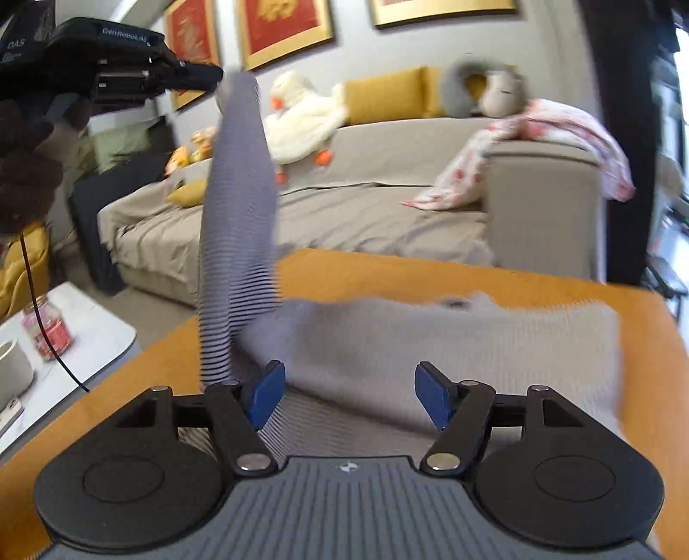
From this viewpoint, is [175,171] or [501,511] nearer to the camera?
[501,511]

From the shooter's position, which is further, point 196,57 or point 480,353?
point 196,57

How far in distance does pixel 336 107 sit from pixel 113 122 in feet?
7.100

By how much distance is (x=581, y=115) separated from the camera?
589 mm

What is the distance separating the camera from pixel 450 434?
6.5 cm

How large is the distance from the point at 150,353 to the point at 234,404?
308 millimetres

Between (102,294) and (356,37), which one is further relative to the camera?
(102,294)

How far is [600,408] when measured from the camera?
0.132m

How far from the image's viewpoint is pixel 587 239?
497 mm

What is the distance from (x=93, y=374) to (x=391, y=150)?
4.225 ft

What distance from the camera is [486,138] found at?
67.9 cm

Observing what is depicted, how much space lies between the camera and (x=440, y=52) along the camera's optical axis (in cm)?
111.4

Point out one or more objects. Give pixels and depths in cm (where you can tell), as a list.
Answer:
- grey striped garment (452, 343): 21.2 cm
- sleeve (236, 207)
- white duck plush (301, 117): 145.1 cm
- jar (48, 332)
- white side table (99, 335): 60.9 cm
- beige sofa (366, 215): 89.3 cm

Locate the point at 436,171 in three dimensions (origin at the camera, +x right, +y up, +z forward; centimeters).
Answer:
(34.5, 48.0, 117.6)

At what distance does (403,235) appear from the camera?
740 mm

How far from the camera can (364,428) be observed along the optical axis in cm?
18.0

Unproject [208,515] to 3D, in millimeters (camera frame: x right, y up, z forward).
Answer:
(-22, -35, 38)

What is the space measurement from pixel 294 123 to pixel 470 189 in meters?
1.079
